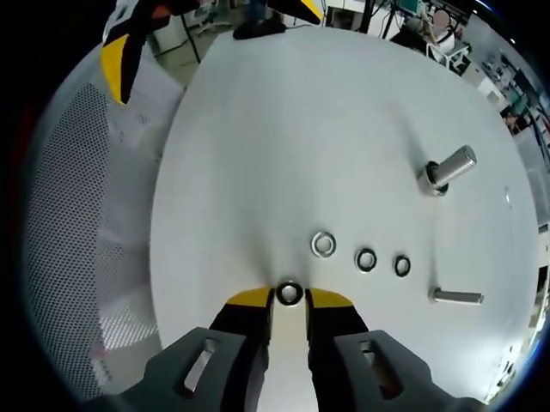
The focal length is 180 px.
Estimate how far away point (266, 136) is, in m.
0.16
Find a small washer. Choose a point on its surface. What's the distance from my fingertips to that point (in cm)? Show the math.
Where the fingertips would meet: at (287, 292), depth ≈ 12.5 cm
Small washer: at (321, 236), depth ≈ 13.6 cm
Ahead = object depth - fingertip depth = 13.6 - 12.5 = 1.1 cm
Right of the fingertips ≈ 2.6 cm
Down from the fingertips ≈ -4.1 cm
Distance = √(ahead² + right² + down²) = √(1.1² + 2.6² + (-4.1)²) = 5.0 cm
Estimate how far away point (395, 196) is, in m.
0.14
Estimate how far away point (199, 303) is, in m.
0.12
